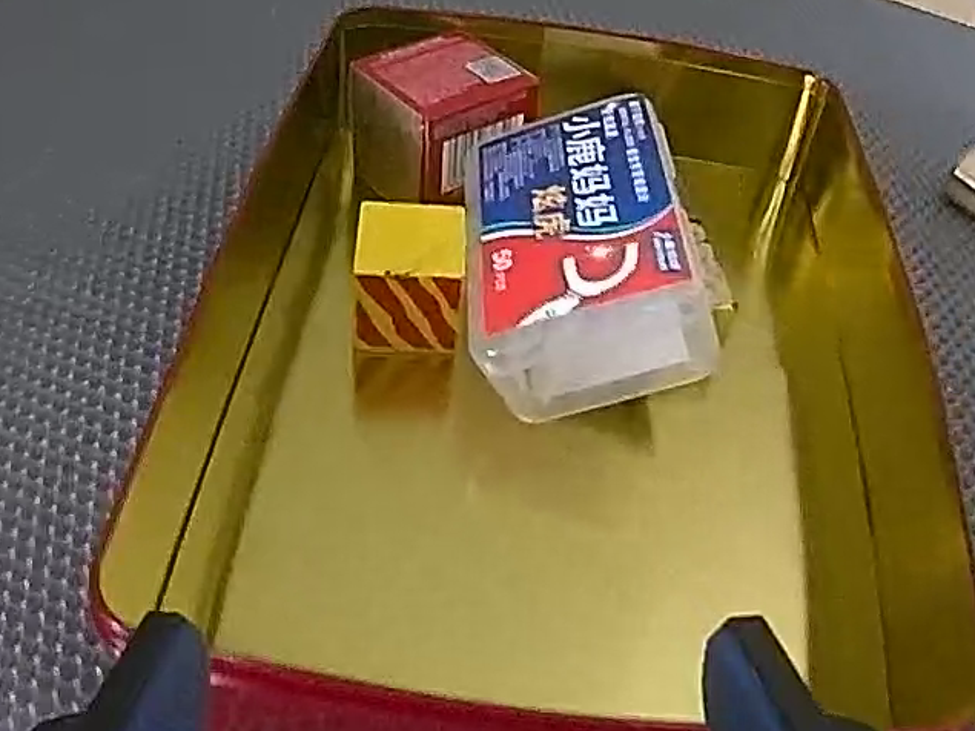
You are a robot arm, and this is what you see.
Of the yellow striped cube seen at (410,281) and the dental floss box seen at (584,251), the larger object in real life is the dental floss box.
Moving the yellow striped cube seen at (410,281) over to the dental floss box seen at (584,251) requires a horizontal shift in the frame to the right.
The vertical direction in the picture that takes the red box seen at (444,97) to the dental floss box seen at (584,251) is down.
